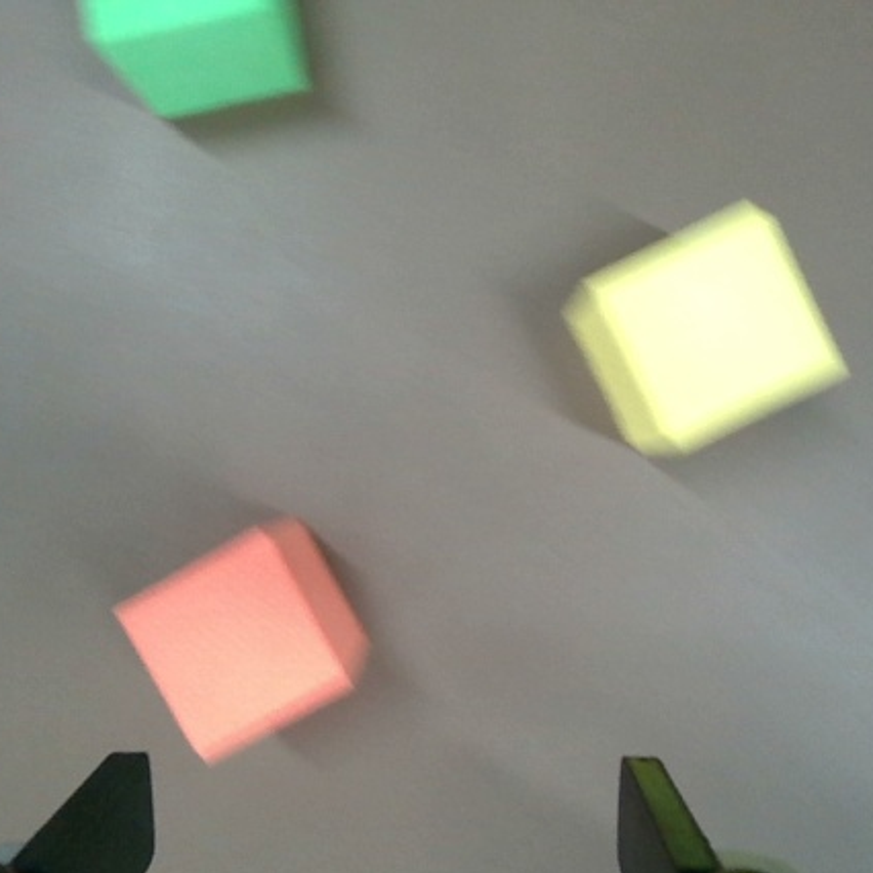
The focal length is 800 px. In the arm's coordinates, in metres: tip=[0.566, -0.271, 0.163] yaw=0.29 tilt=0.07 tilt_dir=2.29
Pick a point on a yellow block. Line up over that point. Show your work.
Yellow block: at (703, 326)
Going straight down, the gripper lands at: (423, 639)
Offset right in the image: about 0.098 m
Offset up in the image: about 0.117 m
Image right, in the arm's axes = (cos(yaw), sin(yaw)) = (cos(0.29), sin(0.29)) = (0.958, 0.286)
Image up, in the arm's axes = (-sin(yaw), cos(yaw)) = (-0.286, 0.958)
Move = offset right * image right + offset up * image up = 0.098 * (0.958, 0.286) + 0.117 * (-0.286, 0.958) = (0.060, 0.140) m
Target = tip + move = (0.566, -0.271) + (0.060, 0.140) = (0.626, -0.131) m
Length of the move = sqrt(0.060^2 + 0.140^2) = 0.152 m
Already lined up (within 0.02 m)? 0.152 >= 0.02, so no
